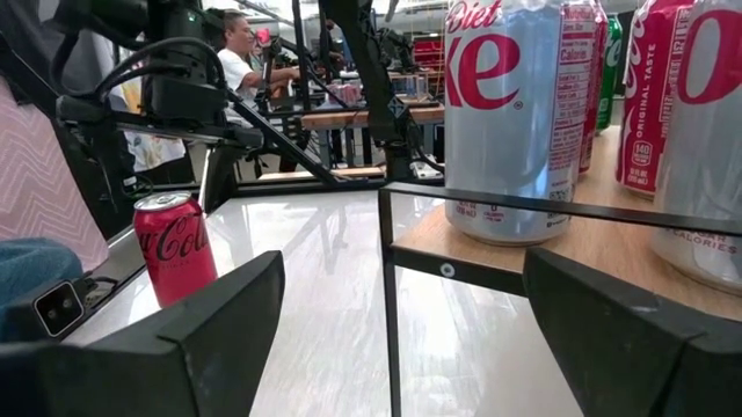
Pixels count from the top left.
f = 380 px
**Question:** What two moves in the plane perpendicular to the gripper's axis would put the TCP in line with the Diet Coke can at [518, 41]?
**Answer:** Right by 4.8 cm, then up by 6.7 cm.

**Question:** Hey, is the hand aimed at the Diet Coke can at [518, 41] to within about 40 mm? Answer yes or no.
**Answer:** No.

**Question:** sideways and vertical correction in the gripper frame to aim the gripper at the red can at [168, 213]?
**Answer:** Left by 21.7 cm, then down by 7.9 cm.

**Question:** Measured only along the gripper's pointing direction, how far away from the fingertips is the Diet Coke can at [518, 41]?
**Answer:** 6.8 cm.

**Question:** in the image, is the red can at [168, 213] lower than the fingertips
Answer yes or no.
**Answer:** No.

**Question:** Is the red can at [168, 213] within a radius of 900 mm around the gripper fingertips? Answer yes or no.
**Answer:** Yes.

